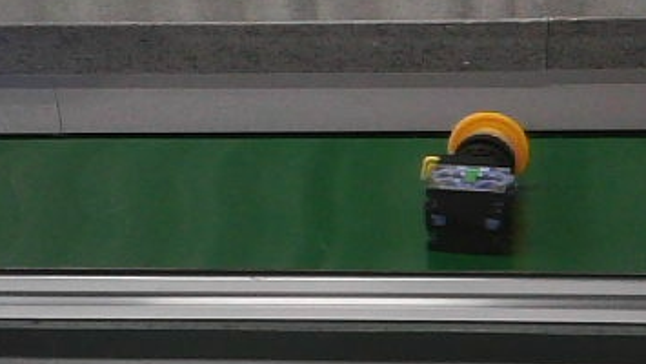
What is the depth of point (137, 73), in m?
0.684
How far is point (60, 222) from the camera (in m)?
0.403
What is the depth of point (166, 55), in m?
0.660
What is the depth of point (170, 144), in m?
0.485
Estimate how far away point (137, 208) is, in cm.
41.4
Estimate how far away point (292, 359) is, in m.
0.422
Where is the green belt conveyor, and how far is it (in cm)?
(323, 230), 39.1 cm
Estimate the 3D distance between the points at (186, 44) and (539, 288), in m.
0.399
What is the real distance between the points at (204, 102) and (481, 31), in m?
0.220
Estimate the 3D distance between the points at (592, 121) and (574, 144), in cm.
22.3
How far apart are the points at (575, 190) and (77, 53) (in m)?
0.418
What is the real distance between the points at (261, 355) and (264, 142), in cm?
12.3
